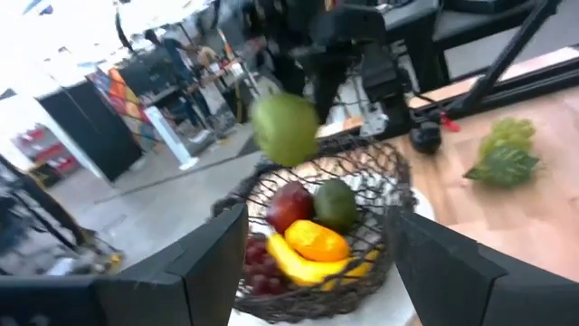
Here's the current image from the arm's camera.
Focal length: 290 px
What is the two-direction offset between the gripper axis and the banana at column 298, row 268?

0.002 m left, then 0.187 m down.

Quick one: lateral offset from the jaws to the dark green fruit at column 336, row 204?

0.052 m right.

Align with the red apple at column 289, row 204: left or right?

Left.

How far ahead, along the approach direction, is the banana at column 298, row 268 from the gripper fingers?

0.200 m.

